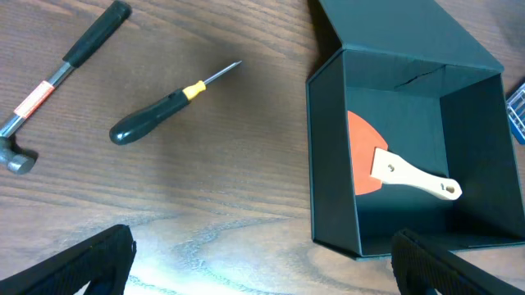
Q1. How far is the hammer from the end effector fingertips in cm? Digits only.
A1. 23.5

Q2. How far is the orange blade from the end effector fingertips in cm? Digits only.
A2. 24.7

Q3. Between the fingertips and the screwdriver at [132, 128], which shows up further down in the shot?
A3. the fingertips

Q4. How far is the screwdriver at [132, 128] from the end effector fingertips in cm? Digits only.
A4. 19.3

